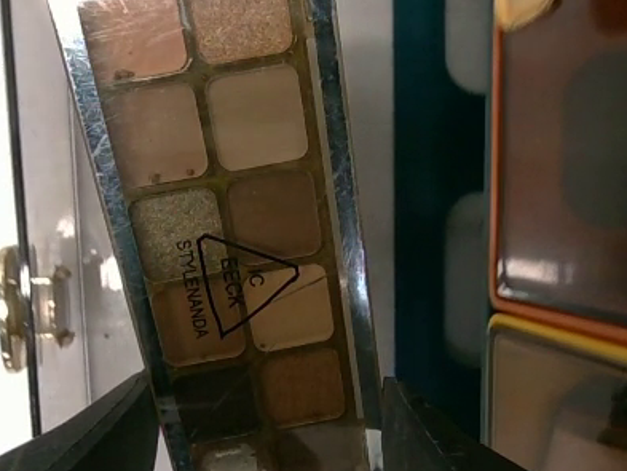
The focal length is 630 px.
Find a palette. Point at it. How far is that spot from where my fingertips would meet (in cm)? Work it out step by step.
Where the fingertips would meet: pixel (268, 392), depth ≈ 14.9 cm
Palette: pixel (200, 40), depth ≈ 11.8 cm
Ahead = object depth − fingertip depth = 11.8 − 14.9 = -3.1 cm
Right of the fingertips ≈ -1.2 cm
Down from the fingertips ≈ -7.0 cm
Straight-line distance = √(ahead² + right² + down²) = √((-3.1)² + (-1.2)² + (-7.0)²) = 7.7 cm
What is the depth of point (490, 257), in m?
0.168
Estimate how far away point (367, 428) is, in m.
0.145
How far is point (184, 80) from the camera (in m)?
0.120
